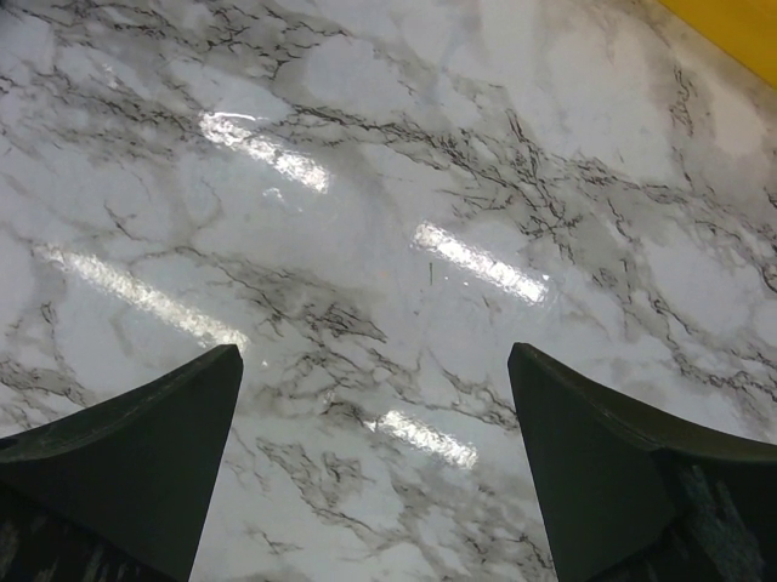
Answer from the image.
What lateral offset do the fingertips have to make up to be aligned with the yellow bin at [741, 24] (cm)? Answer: right 19.5 cm
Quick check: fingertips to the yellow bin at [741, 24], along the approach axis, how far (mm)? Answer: approximately 191 mm
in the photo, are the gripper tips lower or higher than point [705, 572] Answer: higher
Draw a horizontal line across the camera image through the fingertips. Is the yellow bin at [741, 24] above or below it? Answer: above
